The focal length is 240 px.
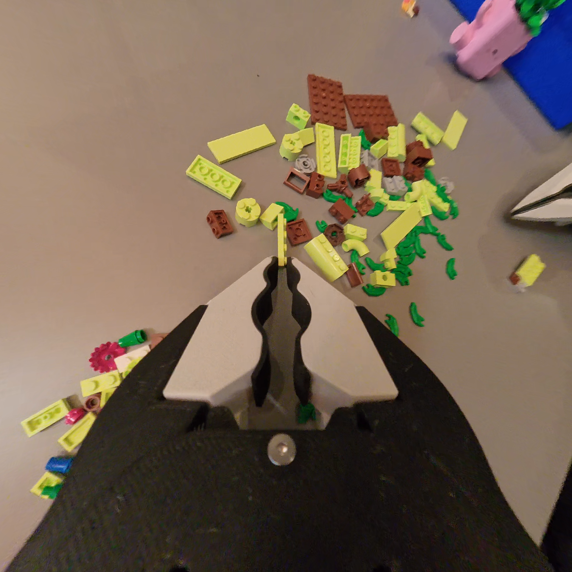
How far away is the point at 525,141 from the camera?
0.925 ft

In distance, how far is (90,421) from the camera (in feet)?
0.378

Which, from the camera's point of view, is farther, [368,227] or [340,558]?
[368,227]

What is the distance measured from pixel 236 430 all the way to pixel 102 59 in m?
0.240

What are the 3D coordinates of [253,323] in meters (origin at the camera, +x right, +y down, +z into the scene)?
(-0.012, 0.014, 0.088)

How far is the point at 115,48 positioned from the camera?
164 mm

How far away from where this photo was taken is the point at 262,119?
0.611ft

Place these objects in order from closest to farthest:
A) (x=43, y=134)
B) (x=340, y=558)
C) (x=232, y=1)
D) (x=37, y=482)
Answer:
(x=340, y=558)
(x=37, y=482)
(x=43, y=134)
(x=232, y=1)

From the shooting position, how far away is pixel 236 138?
0.564ft

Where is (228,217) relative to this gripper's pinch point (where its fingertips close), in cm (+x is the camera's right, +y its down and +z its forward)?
(-3.9, -3.2, 0.9)

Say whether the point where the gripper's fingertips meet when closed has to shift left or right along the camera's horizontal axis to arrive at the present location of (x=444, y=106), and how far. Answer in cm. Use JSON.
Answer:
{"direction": "right", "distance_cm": 16.7}

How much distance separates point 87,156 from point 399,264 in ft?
0.731

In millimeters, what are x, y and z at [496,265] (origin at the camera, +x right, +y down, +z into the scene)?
(197, -19, 225)

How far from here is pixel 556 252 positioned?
255 mm

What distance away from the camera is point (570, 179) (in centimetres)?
20.0

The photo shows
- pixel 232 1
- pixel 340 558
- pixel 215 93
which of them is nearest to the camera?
pixel 340 558

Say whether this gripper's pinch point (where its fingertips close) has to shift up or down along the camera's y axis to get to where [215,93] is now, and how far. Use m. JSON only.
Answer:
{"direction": "up", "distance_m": 0.129}

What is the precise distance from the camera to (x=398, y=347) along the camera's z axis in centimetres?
7.9

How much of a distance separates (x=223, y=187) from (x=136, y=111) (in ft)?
0.249

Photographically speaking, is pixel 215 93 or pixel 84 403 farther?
pixel 215 93

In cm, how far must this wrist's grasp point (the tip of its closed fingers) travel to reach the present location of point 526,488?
24.8

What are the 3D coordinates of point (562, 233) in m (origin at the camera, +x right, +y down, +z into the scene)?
(0.304, -0.058, 0.264)

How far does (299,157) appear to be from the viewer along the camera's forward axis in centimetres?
18.4

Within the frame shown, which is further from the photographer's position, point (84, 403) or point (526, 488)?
point (526, 488)

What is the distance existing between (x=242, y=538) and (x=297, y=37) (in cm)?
31.8

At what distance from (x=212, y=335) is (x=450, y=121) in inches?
12.61

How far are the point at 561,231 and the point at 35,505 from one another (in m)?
0.470
